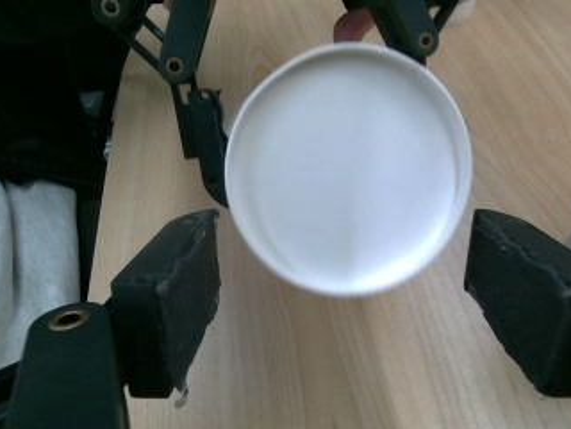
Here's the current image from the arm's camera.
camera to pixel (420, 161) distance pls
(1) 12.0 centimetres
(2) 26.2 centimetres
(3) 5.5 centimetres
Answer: (1)
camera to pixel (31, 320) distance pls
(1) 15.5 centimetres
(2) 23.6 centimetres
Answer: (2)
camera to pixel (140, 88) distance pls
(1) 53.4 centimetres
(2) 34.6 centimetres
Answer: (2)
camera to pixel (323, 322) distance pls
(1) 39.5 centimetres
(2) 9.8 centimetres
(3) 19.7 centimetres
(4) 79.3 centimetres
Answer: (3)
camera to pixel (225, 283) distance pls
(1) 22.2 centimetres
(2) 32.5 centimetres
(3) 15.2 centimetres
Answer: (1)
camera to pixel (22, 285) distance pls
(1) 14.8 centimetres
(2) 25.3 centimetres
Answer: (2)
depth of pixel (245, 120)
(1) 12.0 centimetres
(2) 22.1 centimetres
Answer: (1)
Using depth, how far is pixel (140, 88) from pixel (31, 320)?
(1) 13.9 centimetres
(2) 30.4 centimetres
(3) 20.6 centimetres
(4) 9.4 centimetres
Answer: (3)
